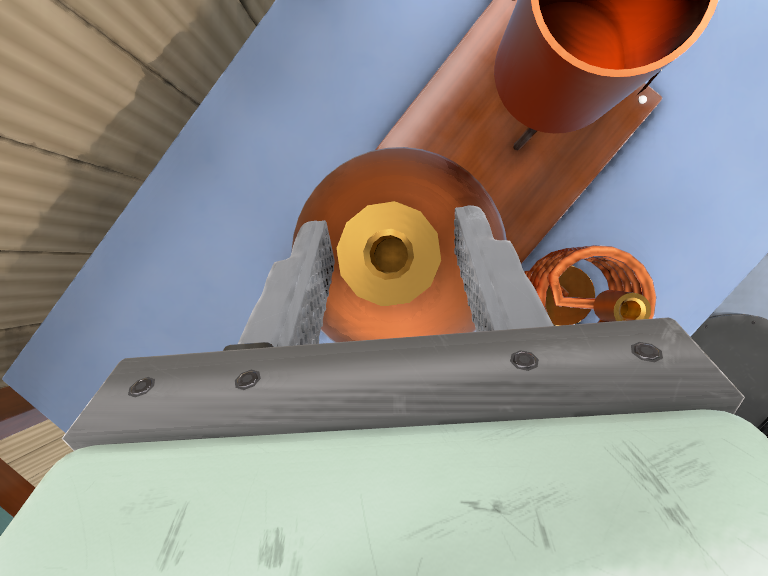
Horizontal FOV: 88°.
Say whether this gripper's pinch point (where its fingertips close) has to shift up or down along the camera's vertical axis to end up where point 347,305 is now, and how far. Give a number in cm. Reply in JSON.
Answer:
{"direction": "down", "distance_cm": 2.9}

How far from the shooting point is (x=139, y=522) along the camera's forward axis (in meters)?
0.054

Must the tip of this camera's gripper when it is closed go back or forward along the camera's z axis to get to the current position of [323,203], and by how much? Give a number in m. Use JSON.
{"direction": "forward", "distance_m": 0.031}

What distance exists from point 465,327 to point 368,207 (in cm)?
9.1

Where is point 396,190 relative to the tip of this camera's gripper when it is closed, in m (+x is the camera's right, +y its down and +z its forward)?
(0.002, -0.022, 0.016)

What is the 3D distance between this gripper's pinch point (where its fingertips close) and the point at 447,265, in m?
0.030

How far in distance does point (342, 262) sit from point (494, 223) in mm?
93

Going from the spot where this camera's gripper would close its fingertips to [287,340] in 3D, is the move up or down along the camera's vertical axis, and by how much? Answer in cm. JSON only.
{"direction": "down", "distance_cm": 3.5}

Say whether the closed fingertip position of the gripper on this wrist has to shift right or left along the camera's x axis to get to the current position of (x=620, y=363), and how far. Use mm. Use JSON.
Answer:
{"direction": "right", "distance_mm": 37}

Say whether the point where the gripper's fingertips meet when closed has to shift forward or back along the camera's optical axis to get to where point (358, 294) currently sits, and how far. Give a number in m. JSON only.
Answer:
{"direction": "back", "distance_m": 0.025}

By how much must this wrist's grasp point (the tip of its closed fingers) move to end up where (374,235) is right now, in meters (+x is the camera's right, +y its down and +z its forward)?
(-0.007, 0.003, -0.026)

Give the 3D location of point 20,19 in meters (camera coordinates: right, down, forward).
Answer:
(-0.309, -0.228, 0.339)

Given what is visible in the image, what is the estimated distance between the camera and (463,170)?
0.662 ft

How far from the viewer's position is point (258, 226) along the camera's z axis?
1.430ft

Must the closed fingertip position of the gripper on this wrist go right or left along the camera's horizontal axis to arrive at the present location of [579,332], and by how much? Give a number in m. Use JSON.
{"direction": "right", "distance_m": 0.033}

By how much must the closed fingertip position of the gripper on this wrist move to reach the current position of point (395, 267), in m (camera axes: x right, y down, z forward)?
(0.001, 0.013, -0.008)

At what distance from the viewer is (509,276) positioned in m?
0.113

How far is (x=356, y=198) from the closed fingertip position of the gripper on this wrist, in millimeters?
31

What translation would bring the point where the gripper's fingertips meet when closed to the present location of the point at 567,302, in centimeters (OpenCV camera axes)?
(13.8, 3.3, 14.5)

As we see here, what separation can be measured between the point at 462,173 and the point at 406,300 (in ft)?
0.297
